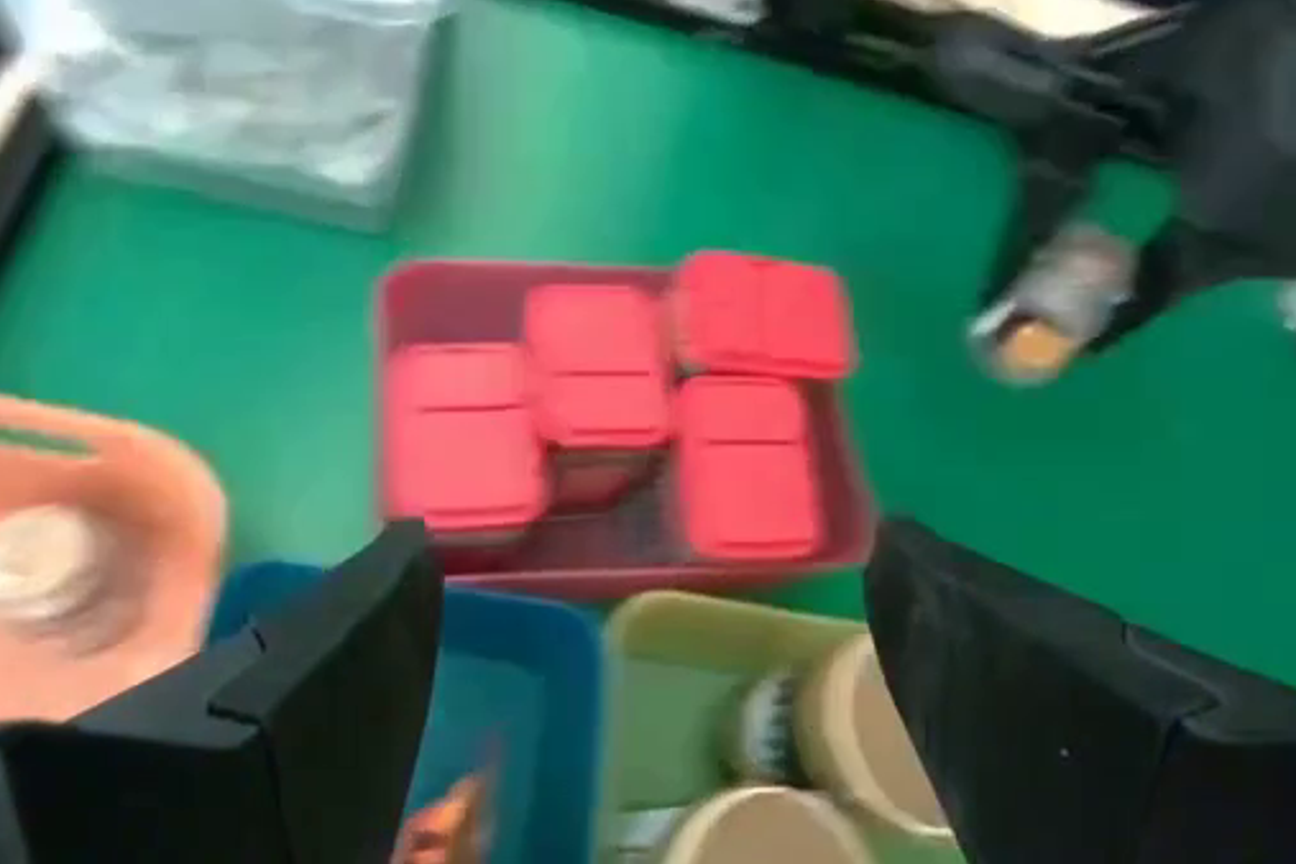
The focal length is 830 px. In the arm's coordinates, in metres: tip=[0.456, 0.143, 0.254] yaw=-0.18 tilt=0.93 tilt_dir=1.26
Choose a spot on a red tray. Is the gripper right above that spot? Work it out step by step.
Red tray: at (420, 302)
Spot straight below the gripper: (496, 816)
Error right in the image ~ -0.045 m
Error up in the image ~ 0.166 m
Image right, in the arm's axes = (cos(yaw), sin(yaw)) = (cos(-0.18), sin(-0.18)) = (0.984, -0.179)
Image up, in the arm's axes = (-sin(yaw), cos(yaw)) = (0.179, 0.984)
Move = error right * image right + error up * image up = -0.045 * (0.984, -0.179) + 0.166 * (0.179, 0.984) = (-0.015, 0.171) m
New position = tip + move = (0.456, 0.143) + (-0.015, 0.171) = (0.441, 0.314) m
Distance to move = sqrt((-0.015)**2 + 0.171**2) = 0.172 m
Lined up (within 0.02 m)? 0.172 >= 0.02, so no
